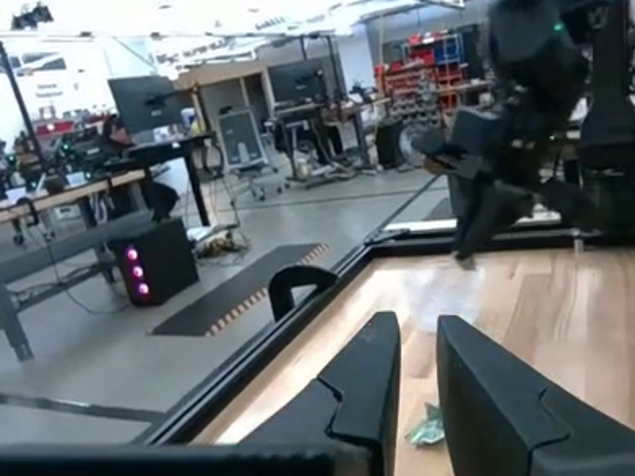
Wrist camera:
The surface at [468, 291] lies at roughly 0.64 meters from the camera.
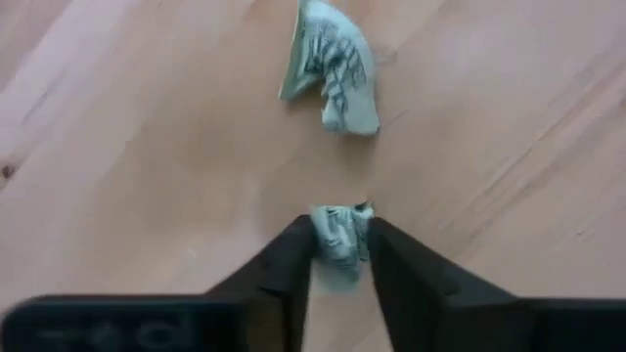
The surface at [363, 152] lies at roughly 0.11 meters from the camera.
